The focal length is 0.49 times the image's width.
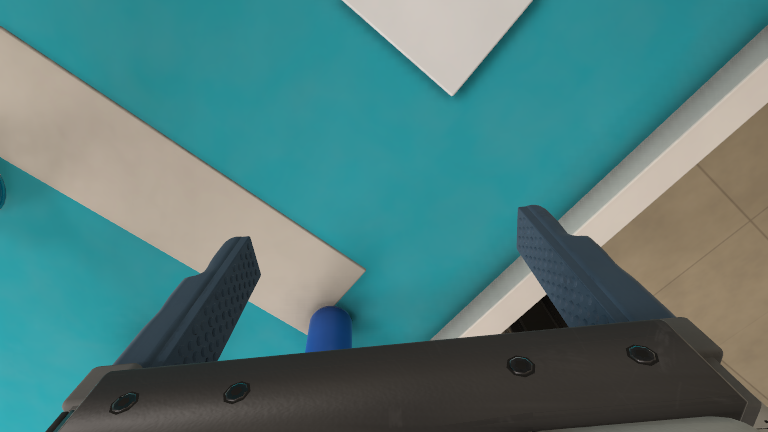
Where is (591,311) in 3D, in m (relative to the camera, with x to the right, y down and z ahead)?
(0.056, 0.026, 0.103)

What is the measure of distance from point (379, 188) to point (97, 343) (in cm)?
35.1

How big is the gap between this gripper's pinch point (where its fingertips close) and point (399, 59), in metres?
0.19

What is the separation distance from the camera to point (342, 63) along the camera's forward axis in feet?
0.99

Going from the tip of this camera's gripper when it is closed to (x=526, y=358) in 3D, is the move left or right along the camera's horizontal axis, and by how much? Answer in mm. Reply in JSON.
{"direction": "right", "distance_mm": 25}

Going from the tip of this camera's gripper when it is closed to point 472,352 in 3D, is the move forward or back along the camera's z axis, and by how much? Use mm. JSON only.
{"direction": "back", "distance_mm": 92}

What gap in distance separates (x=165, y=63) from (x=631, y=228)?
159.1 centimetres

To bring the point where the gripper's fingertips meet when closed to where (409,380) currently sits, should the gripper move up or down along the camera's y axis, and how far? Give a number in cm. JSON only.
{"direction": "down", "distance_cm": 1.8}

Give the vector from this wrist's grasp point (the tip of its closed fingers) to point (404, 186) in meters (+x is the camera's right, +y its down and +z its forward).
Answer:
(0.018, -0.037, 0.181)

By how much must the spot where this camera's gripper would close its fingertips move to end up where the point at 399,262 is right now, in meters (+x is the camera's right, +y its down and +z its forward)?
(0.015, 0.035, 0.213)

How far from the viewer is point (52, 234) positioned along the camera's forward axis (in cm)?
36.0

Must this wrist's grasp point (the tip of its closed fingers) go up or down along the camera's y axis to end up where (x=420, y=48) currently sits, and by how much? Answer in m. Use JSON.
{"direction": "up", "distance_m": 0.137}

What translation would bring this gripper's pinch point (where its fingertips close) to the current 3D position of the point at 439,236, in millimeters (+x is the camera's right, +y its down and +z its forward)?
(52, 8, 202)

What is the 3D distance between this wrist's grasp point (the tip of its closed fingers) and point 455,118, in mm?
192

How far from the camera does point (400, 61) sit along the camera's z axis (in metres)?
0.30

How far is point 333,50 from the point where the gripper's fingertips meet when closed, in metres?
0.20

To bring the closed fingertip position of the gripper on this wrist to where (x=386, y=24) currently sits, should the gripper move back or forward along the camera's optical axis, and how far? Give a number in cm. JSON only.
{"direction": "forward", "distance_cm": 11.9}

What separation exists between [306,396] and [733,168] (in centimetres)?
179.4

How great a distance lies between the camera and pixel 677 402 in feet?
0.19

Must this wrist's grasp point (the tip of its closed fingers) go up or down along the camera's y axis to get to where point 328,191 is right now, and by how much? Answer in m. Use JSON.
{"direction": "up", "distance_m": 0.033}
